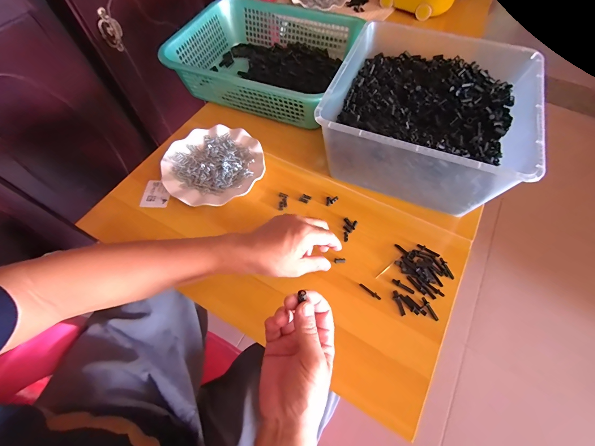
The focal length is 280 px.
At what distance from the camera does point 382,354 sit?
37.7 centimetres

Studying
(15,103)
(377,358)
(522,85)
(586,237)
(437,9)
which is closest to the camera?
(377,358)

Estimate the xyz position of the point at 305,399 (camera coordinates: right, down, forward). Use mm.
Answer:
(8, 163, 254)

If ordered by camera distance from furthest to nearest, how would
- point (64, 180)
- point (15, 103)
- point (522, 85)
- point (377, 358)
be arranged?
point (64, 180), point (15, 103), point (522, 85), point (377, 358)

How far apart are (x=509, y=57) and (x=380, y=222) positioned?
1.183 feet

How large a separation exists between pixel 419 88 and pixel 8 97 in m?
0.86

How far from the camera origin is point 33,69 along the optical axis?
587mm

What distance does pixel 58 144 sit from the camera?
754 mm

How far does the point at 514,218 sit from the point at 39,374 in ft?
5.06

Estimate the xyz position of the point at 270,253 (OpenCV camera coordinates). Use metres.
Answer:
(-0.034, 0.038, 0.346)

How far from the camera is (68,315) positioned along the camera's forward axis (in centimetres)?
31.5

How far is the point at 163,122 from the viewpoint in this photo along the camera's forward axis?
3.000ft

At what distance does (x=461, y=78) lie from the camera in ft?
1.60

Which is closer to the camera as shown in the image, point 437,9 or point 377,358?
point 377,358

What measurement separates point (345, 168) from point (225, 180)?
21.4 centimetres

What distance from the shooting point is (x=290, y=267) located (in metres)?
0.36

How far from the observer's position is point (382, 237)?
1.473 ft

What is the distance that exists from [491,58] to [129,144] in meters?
0.95

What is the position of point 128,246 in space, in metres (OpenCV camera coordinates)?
(-0.201, 0.028, 0.326)

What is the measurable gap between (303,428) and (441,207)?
38.0 cm

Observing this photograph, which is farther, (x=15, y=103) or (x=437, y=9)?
(x=437, y=9)

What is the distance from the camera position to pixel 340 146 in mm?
423
